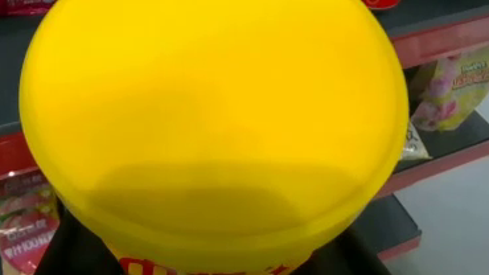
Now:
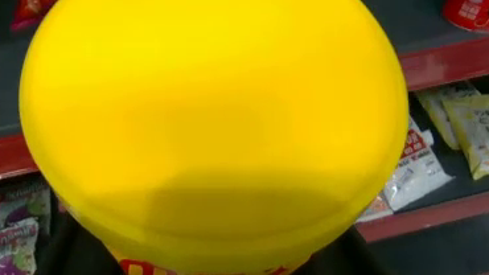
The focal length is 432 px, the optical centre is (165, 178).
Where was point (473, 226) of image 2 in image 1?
[377, 207]
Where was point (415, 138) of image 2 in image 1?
hidden
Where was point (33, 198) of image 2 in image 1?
out of view
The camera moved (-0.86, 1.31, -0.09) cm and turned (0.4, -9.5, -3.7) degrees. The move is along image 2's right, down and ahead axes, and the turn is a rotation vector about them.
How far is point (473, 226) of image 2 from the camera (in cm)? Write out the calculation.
Match in image 1: (377, 207)
Lens distortion: small
With the camera's turn undone = (377, 207) rotated by (-0.4, 9.5, 3.7) degrees = (472, 231)
Shift in y = 231 - 226 = 5 px, too small to triangulate
Depth ≈ 118.6 cm
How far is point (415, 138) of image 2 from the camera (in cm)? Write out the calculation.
Match in image 1: hidden, so can't triangulate
Depth ≈ 81.6 cm
